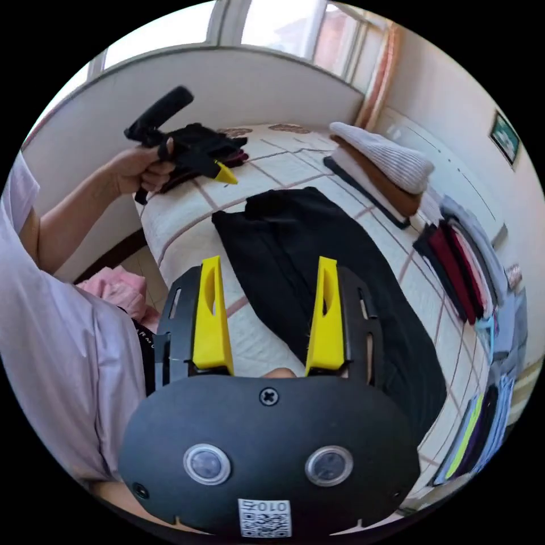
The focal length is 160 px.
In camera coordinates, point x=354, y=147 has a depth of 37 cm.
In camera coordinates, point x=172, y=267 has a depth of 32 cm.
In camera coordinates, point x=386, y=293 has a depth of 30 cm.
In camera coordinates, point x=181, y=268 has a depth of 31 cm.
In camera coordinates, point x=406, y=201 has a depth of 37 cm.
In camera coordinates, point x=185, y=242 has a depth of 33 cm.
